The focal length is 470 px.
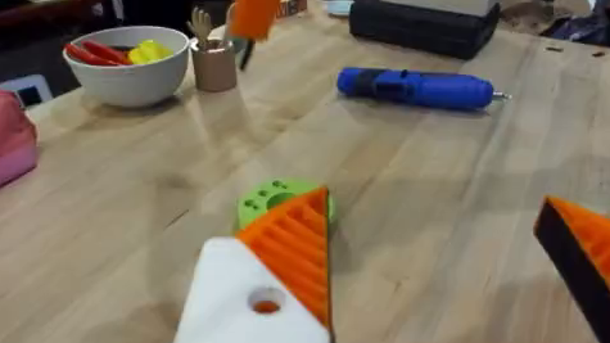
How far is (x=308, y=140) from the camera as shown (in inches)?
22.00

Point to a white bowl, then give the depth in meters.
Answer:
[130, 81], 0.572 meters

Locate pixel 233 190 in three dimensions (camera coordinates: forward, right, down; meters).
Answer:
(0.477, -0.073, 0.020)

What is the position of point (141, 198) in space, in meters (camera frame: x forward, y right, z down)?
(0.468, -0.161, 0.027)

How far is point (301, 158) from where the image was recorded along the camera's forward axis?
527mm

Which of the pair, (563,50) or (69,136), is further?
(563,50)

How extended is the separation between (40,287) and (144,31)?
425mm

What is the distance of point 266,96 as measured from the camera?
65.6 centimetres

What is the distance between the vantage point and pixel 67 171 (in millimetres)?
508

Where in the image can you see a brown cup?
(215, 66)

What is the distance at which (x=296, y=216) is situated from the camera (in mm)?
173

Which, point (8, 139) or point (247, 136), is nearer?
point (8, 139)

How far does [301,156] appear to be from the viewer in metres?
0.532

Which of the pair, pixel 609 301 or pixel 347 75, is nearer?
pixel 609 301

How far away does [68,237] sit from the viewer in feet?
1.387

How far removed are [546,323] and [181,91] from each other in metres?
0.534

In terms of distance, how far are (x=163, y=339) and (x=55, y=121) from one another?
1.266ft

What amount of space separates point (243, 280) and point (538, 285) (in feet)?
1.041

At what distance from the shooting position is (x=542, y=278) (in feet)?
1.235
